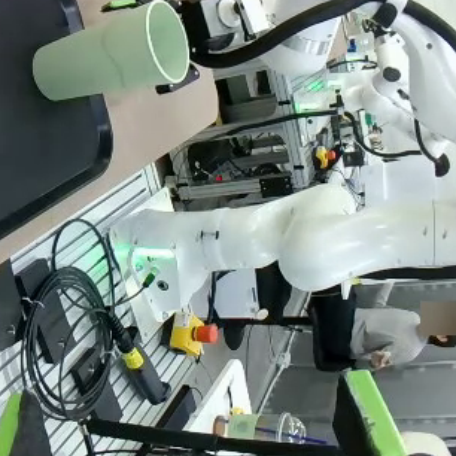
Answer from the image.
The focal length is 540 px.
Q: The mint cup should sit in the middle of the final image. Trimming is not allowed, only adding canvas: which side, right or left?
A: left
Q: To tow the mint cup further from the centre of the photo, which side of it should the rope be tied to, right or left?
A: left
